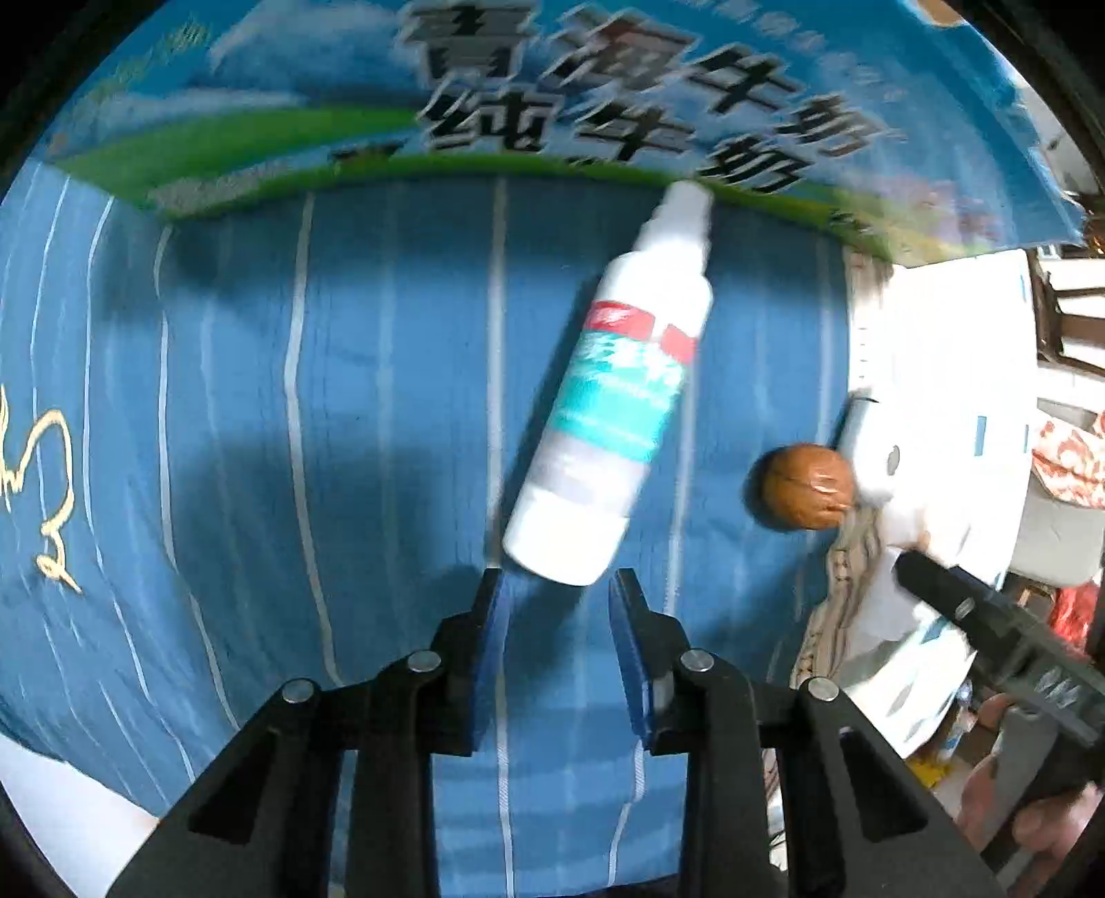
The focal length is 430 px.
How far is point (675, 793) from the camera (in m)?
0.185
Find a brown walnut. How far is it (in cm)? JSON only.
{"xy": [805, 496], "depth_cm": 14.3}
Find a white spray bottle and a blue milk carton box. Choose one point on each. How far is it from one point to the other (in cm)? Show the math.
White spray bottle: at (612, 408), depth ~ 12.1 cm
Blue milk carton box: at (553, 104), depth ~ 7.1 cm
Offset across the image ~ 6.8 cm
Depth offset = 12.1 - 7.1 = 5.0 cm
Total distance = sqrt(offset across the image**2 + depth offset**2) = sqrt(6.8**2 + 5.0**2) = 8.4 cm
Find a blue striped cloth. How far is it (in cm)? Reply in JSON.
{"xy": [277, 415], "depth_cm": 11.7}
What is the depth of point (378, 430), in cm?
12.5
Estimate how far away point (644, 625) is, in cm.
9.1
